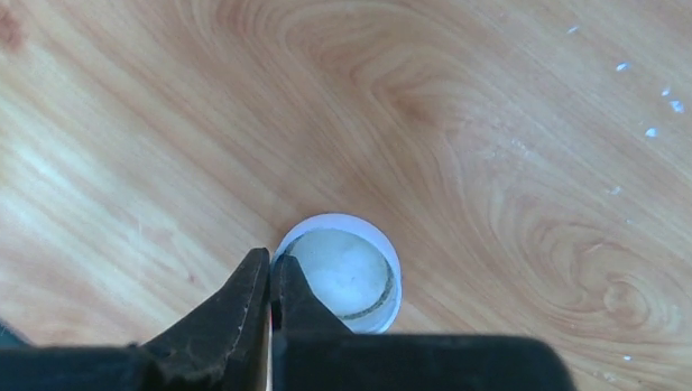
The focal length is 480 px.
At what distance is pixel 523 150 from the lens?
0.131m

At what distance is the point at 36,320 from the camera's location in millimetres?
181

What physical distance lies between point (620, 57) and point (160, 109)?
0.122 m

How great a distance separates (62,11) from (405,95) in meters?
0.104

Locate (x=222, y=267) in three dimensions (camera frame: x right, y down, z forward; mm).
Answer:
(-42, 24, 158)

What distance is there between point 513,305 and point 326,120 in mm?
77

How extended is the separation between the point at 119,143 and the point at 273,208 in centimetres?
5.4

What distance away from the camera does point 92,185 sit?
0.507 ft

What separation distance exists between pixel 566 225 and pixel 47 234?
0.171m

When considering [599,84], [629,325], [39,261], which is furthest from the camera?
[39,261]

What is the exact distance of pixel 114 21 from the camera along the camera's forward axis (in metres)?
0.133

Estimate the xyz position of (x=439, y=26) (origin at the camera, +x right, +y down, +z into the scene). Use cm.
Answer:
(2.3, -4.2, 12.3)

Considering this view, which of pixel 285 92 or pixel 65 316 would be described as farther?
pixel 65 316

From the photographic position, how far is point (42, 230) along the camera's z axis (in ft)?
0.540

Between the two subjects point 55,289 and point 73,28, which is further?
point 55,289

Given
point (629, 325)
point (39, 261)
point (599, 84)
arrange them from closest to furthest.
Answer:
point (599, 84), point (629, 325), point (39, 261)

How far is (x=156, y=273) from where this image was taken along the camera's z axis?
0.163 metres

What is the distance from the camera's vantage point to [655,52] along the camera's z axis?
11.9 centimetres

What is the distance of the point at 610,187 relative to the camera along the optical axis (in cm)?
13.1

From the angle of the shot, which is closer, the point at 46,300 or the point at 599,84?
the point at 599,84

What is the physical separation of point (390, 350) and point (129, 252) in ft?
0.494

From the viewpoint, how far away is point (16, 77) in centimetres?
14.4

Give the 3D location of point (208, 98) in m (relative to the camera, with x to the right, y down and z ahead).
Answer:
(-0.041, -0.029, 0.138)
